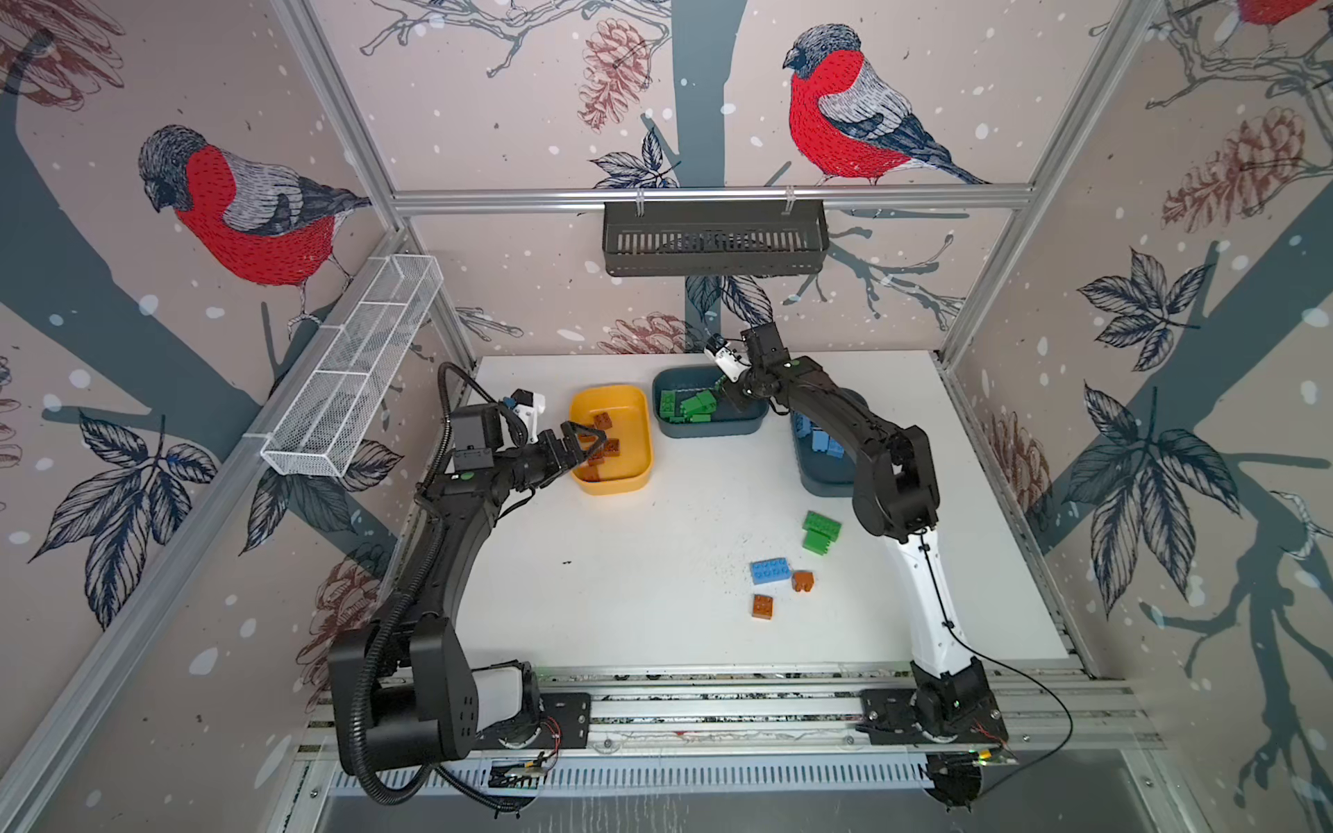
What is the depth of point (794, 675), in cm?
80.9
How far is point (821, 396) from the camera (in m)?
0.738
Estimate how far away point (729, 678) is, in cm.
80.7
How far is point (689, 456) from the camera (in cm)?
107.5
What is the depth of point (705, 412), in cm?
112.4
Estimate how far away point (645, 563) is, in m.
0.915
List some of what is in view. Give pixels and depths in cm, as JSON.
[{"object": "brown lego", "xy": [763, 606], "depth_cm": 84.0}, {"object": "green lego", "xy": [820, 524], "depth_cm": 94.2}, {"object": "long green lego brick", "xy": [668, 397], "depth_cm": 114.4}, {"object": "green lego", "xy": [815, 542], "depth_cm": 92.6}, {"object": "aluminium mounting rail", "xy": [714, 713], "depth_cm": 76.3}]
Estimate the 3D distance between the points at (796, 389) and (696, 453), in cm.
36.4
